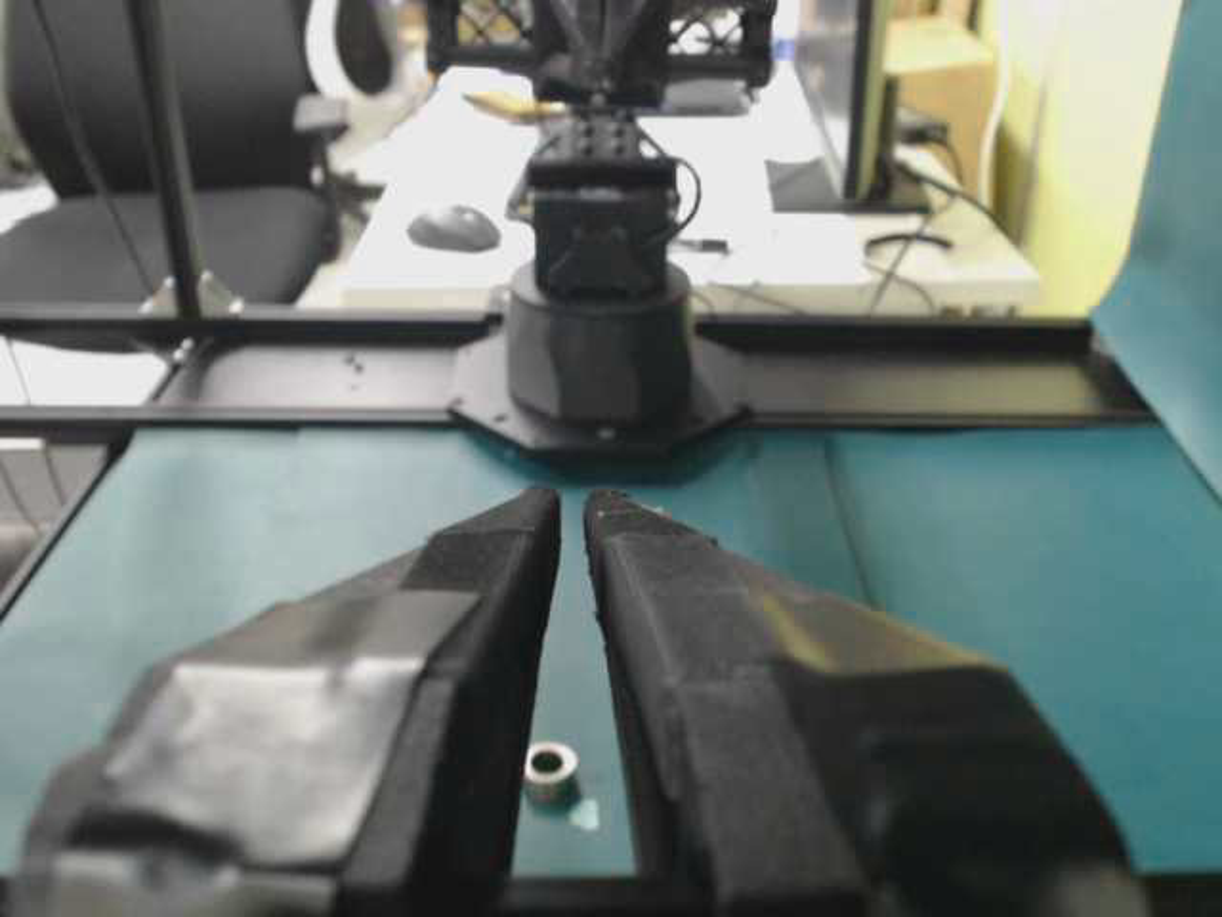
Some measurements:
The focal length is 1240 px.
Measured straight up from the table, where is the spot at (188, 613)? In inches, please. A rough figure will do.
0 inches
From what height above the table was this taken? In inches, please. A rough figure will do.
15 inches
